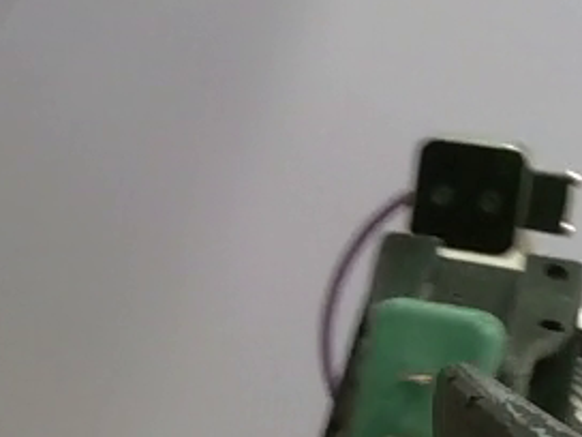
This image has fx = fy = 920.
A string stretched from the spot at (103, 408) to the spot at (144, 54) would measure 35.4 centimeters.
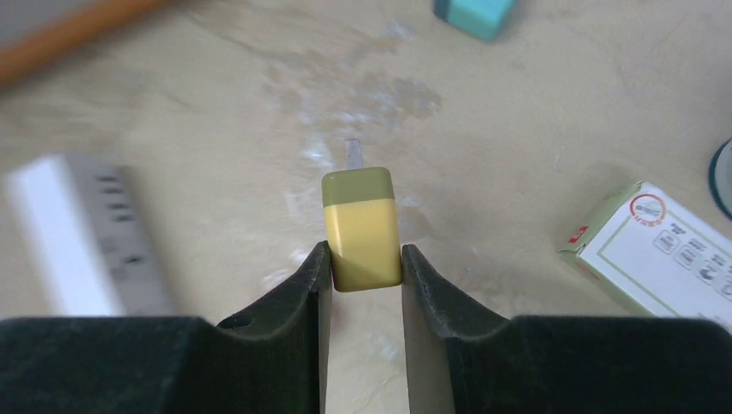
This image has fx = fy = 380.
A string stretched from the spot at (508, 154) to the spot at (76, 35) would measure 31.0 centimeters.
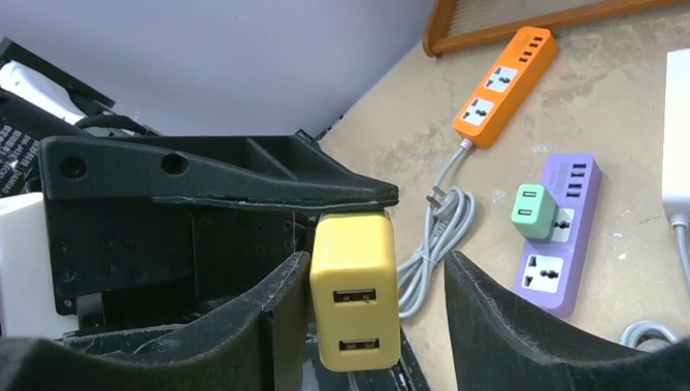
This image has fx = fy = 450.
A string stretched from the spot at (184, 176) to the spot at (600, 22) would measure 53.9 centimeters.
